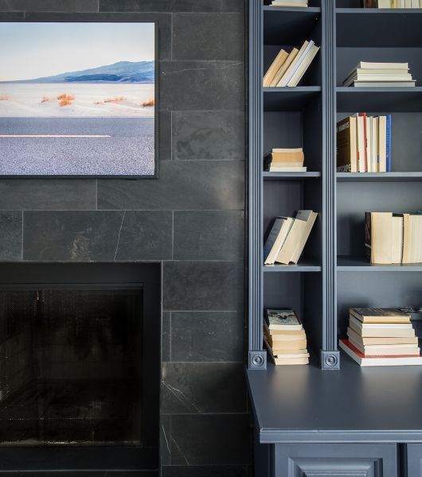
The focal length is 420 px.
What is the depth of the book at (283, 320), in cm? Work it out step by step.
Endpoints: (264, 319), (299, 319)
Real size ≈ 14.5 cm
Size in pixels = 299 - 264 = 35 px
Depth = focal length * real size / size in pixels = 420 * 14.5 / 35 = 174.0 cm
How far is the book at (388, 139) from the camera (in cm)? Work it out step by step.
Endpoints: (389, 114), (388, 172)
Real size ≈ 24.1 cm
Size in pixels = sqrt((389 - 388)^2 + (172 - 114)^2) = 58 px
Depth = focal length * real size / size in pixels = 420 * 24.1 / 58 = 174.5 cm
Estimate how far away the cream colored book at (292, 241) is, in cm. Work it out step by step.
Endpoints: (301, 220), (281, 264)
Real size ≈ 20.2 cm
Size in pixels = sqrt((301 - 281)^2 + (264 - 220)^2) = 48 px
Depth = focal length * real size / size in pixels = 420 * 20.2 / 48 = 176.8 cm
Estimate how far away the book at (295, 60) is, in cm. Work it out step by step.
Endpoints: (311, 40), (279, 86)
Real size ≈ 23.3 cm
Size in pixels = sqrt((311 - 279)^2 + (86 - 40)^2) = 56 px
Depth = focal length * real size / size in pixels = 420 * 23.3 / 56 = 174.8 cm
